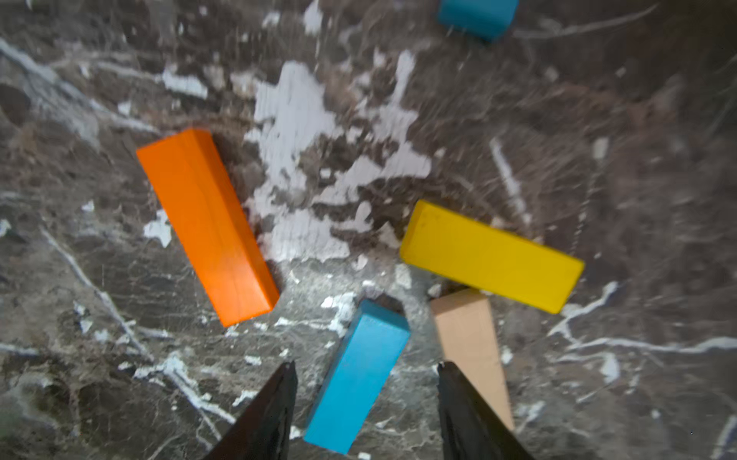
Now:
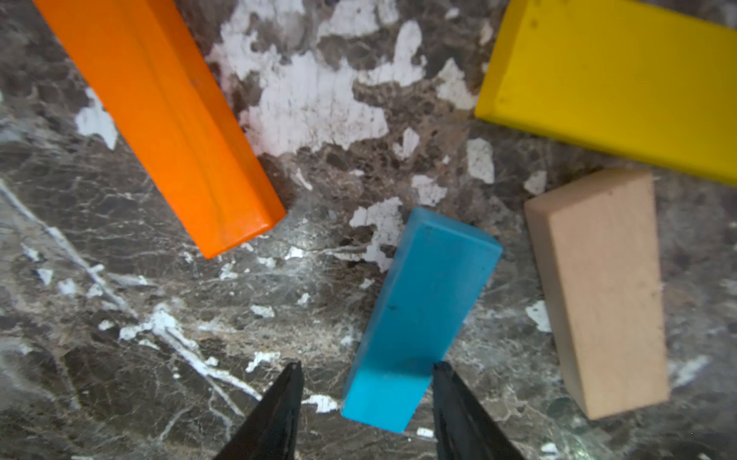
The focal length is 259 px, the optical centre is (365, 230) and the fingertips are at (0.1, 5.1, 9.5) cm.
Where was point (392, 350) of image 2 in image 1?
[342, 393]
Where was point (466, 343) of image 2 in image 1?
[394, 388]
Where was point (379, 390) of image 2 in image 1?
[333, 420]
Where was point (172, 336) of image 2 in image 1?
[178, 376]
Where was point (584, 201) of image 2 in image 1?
[453, 310]
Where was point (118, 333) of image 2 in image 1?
[134, 372]
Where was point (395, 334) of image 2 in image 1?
[345, 382]
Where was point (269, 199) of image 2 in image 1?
[270, 290]
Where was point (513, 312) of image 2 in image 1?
[424, 368]
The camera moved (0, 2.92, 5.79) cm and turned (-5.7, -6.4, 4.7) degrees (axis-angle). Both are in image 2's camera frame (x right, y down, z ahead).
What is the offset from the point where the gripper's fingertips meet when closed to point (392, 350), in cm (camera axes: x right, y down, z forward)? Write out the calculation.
Same point in image 1: (342, 393)
Lens distortion: small
With the camera's turn undone = (342, 393) rotated by (5.7, 6.4, -4.7) degrees = (383, 359)
Shift in x = 383 - 392 = -9 px, too small to triangulate
Estimated depth ≈ 9.4 cm
Right of the camera ≈ 1.0 cm
Down from the camera ≈ 4.1 cm
Offset = (right, down, depth) - fingertips = (1.0, 4.1, 9.4) - (0.1, 5.1, 9.5) = (0.9, -1.0, -0.1) cm
If I closed now, would that point be between the fingertips? yes
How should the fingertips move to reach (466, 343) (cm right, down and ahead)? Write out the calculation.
Same point in image 1: (394, 388)
Lens distortion: small
With the camera's turn undone = (394, 388) rotated by (5.7, 6.4, -4.7) degrees = (433, 354)
Shift in x = 433 - 466 = -33 px
Pixels from centre = 433 - 365 = 68 px
Depth = (focal length · move right - pixels from centre · move ahead) / shift = (259 · 0 - 68 · 5.79) / (-33) = (0 - 393.72) / (-33) = -393.72 / (-33) = 11.9 cm
Right of the camera ≈ 4.6 cm
Down from the camera ≈ 4.8 cm
Offset = (right, down, depth) - fingertips = (4.6, 4.8, 11.9) - (0.1, 5.1, 9.5) = (4.5, -0.3, 2.4) cm
If I closed now, would that point be between the fingertips? no
